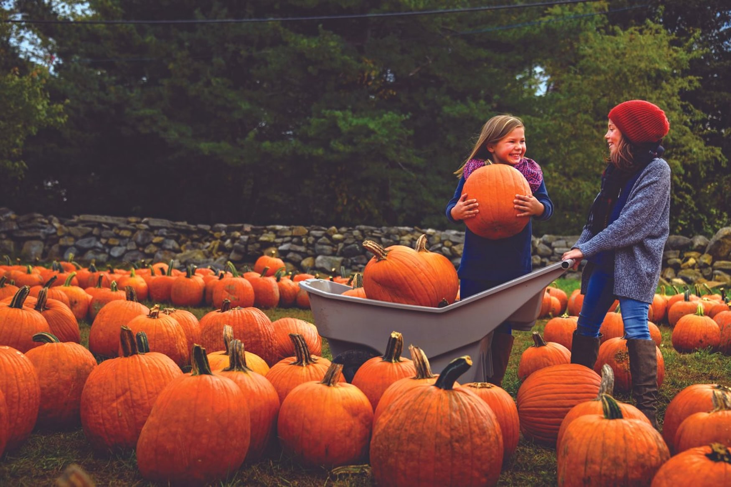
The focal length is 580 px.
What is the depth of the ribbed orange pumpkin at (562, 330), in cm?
473.8
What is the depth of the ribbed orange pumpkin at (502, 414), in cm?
255.3
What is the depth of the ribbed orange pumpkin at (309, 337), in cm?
401.8
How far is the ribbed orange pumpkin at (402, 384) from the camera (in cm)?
244.3
